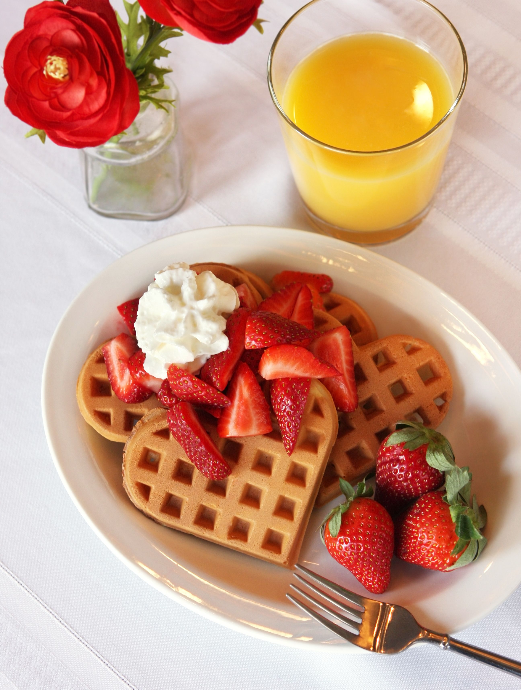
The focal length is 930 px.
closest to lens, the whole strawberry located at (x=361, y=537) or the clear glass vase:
the whole strawberry
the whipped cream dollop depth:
0.343 meters
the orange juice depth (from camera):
0.360 meters
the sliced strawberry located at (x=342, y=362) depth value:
0.355 meters
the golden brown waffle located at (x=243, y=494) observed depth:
0.356 meters
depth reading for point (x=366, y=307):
0.378 meters
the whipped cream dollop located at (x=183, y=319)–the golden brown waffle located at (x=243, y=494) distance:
0.071 meters
